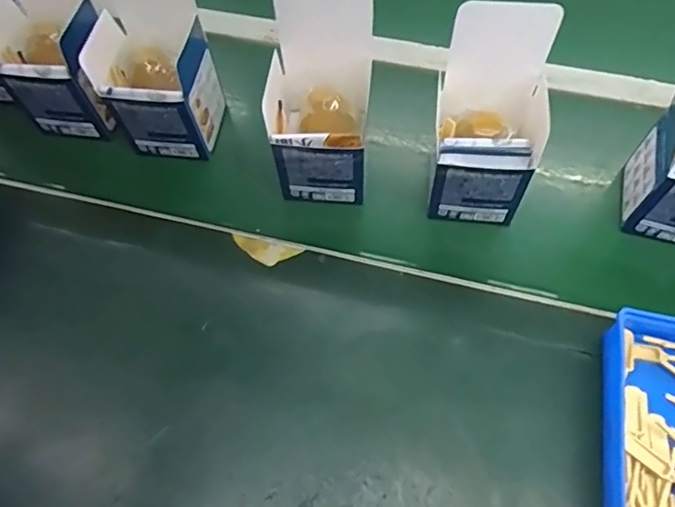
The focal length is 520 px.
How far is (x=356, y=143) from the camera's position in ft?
1.448

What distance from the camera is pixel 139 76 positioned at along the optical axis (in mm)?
493

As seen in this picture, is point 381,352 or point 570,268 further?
point 570,268

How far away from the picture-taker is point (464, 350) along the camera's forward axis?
1.434 ft

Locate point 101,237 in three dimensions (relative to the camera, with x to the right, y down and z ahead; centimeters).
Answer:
(-23.2, -1.7, 52.0)

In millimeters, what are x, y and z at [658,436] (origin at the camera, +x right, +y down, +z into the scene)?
(240, 136, 394)

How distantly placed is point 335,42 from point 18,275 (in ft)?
1.186

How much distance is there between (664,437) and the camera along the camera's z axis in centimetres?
39.3

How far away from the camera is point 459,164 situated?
0.434 m

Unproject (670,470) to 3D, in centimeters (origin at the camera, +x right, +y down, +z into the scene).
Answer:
(23.9, 15.4, 37.8)

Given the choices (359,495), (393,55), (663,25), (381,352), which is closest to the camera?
(359,495)

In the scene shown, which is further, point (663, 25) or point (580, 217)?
point (663, 25)

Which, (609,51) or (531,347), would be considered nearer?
(531,347)

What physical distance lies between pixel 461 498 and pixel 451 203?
0.242 metres

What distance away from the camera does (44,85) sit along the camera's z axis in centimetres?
49.7

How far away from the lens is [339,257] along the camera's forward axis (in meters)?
0.486

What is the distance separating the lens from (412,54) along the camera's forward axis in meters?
0.595

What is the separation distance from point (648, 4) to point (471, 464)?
0.666 m

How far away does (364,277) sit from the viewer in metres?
0.477

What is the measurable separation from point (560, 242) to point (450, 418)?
226 mm

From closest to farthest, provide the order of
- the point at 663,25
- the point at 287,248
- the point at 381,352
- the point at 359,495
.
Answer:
the point at 359,495, the point at 381,352, the point at 287,248, the point at 663,25

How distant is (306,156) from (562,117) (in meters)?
0.326

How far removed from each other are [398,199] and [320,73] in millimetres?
143
